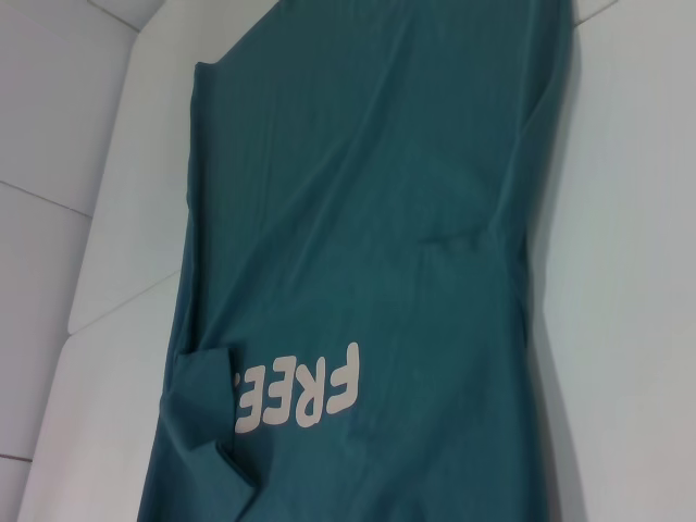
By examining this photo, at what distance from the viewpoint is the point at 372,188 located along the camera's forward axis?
51.3cm

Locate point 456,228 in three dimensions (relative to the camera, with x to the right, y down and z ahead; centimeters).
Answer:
(6.6, -2.2, 42.4)

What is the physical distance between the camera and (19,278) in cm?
96.8

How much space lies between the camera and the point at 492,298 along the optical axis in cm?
37.8

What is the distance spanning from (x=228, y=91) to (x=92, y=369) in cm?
38.8

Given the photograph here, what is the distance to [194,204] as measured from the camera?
0.735 m

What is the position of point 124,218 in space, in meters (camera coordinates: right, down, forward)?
(-0.327, -0.065, 0.944)

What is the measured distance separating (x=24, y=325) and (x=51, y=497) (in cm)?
27.0

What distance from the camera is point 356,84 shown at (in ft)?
1.927

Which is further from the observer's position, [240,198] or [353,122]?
[240,198]

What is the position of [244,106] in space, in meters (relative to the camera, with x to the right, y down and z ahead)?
(-0.126, -0.180, 0.756)

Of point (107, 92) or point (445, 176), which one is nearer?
point (445, 176)

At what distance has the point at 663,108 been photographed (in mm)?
343

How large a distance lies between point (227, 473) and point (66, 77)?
2.821 feet

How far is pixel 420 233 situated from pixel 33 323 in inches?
28.84

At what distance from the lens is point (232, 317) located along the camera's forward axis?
0.609 metres

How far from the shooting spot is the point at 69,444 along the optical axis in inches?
32.12

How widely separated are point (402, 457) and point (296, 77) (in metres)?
0.429

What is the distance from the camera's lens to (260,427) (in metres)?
0.512

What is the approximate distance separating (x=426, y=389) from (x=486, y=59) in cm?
23.4

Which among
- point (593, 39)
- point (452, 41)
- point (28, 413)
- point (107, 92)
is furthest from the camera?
point (107, 92)

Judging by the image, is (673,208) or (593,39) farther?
(593,39)

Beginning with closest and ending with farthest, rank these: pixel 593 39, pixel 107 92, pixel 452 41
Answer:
pixel 593 39 → pixel 452 41 → pixel 107 92
